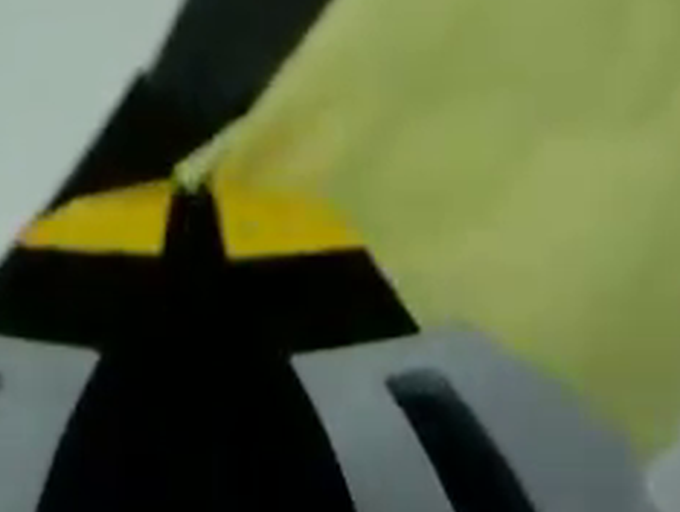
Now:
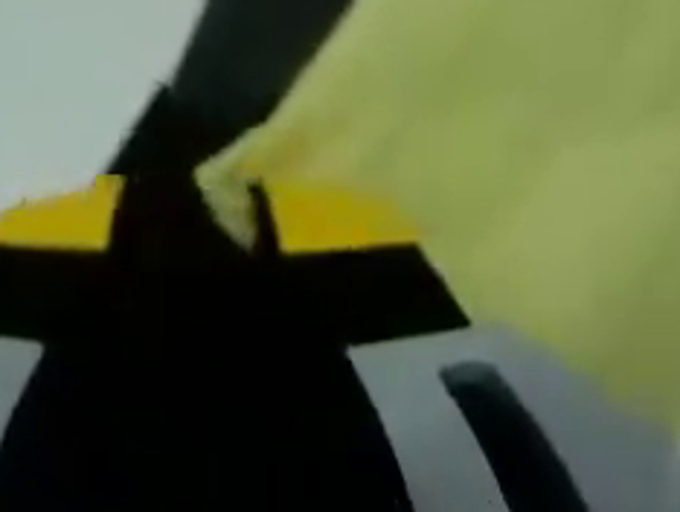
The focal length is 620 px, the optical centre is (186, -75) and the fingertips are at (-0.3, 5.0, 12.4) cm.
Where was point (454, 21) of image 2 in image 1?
[431, 11]
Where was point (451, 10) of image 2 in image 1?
[429, 0]
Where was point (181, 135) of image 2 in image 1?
[158, 127]
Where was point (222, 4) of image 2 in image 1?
out of view
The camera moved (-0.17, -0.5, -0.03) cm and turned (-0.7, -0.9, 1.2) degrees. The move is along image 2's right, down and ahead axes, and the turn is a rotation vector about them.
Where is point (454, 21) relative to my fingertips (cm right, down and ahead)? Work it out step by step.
Match in image 1: (431, 11)
Lens distortion: too large to triangulate
Estimated depth ≈ 13.0 cm
Right of the camera ≈ 6.1 cm
Down from the camera ≈ 2.2 cm
Offset = (right, down, depth) - fingertips = (6.1, 2.2, 13.0) - (-0.3, 5.0, 12.4) = (6.4, -2.8, 0.6) cm
Is that point where the fingertips would close? no
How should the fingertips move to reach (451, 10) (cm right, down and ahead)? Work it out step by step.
Match in image 1: (429, 0)
Lens distortion: large, but it mostly cancels out here
Without the rotation = (429, 0) rotated by (0.7, 0.9, -1.2) degrees = (441, -12)
Disparity in y = -12 - 10 = -22 px
Pixels from centre = -12 - (-75) = 63 px
Depth = (focal length * move down - pixels from centre * move ahead) / disparity = (620 * (-0.5) - 63 * (-0.03)) / (-22) = (-310 - (-1.89)) / (-22) = -308.11 / (-22) = 14.0 cm
Right of the camera ≈ 6.4 cm
Down from the camera ≈ 2.1 cm
Offset = (right, down, depth) - fingertips = (6.4, 2.1, 14.0) - (-0.3, 5.0, 12.4) = (6.7, -2.9, 1.6) cm
Is that point where the fingertips would close? no
